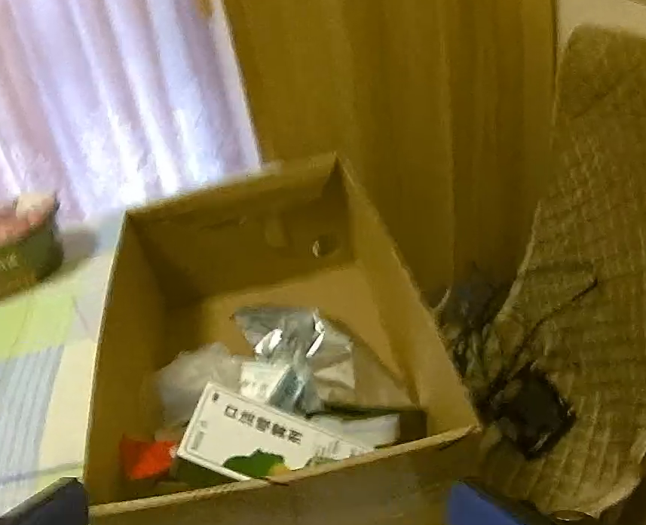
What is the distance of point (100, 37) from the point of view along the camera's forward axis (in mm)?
1413

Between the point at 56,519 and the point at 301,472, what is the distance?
18.4cm

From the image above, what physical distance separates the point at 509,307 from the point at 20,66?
56.11 inches

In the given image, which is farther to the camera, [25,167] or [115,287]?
[25,167]

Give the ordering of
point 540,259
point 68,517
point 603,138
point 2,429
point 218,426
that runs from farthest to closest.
point 540,259 > point 603,138 > point 2,429 > point 218,426 > point 68,517

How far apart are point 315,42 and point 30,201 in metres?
0.446

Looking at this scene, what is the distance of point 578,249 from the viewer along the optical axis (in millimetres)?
786

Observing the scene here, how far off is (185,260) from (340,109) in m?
0.377

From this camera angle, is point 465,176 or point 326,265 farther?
point 465,176

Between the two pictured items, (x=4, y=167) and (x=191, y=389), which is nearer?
(x=191, y=389)

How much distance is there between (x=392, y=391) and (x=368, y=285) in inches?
7.13

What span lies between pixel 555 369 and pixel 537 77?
0.475 metres

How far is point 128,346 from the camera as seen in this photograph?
41.5 centimetres

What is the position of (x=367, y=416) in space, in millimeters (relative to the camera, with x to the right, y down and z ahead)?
(31, 104, 376)

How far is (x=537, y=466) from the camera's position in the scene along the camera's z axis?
2.418 feet

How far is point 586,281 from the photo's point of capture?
0.766 m

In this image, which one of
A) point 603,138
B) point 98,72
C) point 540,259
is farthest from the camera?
point 98,72

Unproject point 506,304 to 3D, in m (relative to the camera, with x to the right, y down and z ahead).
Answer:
(0.315, 0.064, 0.929)

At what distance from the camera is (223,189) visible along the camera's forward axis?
1.717 feet

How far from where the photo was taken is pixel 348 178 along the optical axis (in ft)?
1.652

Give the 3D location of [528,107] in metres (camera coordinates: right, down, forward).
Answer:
(0.346, -0.268, 0.883)

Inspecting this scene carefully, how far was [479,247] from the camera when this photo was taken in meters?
1.027

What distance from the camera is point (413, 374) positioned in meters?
0.411
